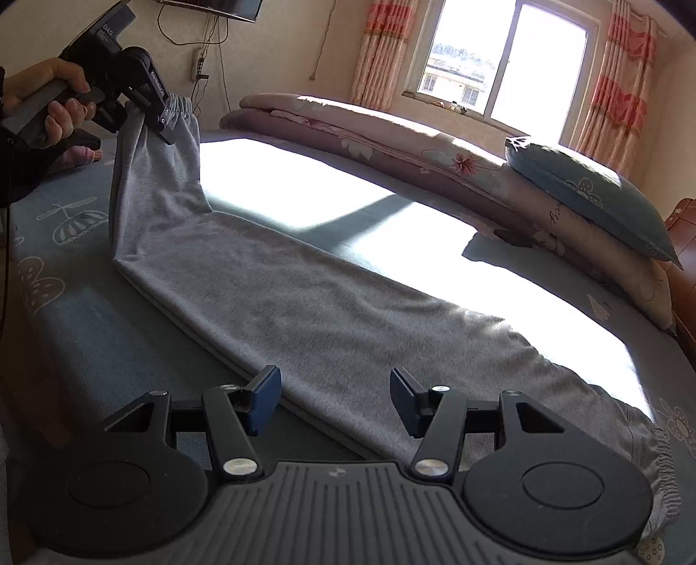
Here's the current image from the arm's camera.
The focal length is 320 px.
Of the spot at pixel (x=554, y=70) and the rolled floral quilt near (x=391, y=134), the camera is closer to the rolled floral quilt near (x=391, y=134).
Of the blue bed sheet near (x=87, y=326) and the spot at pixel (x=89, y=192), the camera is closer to the blue bed sheet near (x=87, y=326).
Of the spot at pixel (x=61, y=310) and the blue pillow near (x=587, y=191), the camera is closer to the spot at pixel (x=61, y=310).
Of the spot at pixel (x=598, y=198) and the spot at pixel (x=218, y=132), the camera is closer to the spot at pixel (x=598, y=198).
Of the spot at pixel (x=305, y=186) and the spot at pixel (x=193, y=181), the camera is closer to the spot at pixel (x=193, y=181).
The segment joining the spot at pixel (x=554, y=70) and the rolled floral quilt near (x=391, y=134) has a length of 2.124 m.
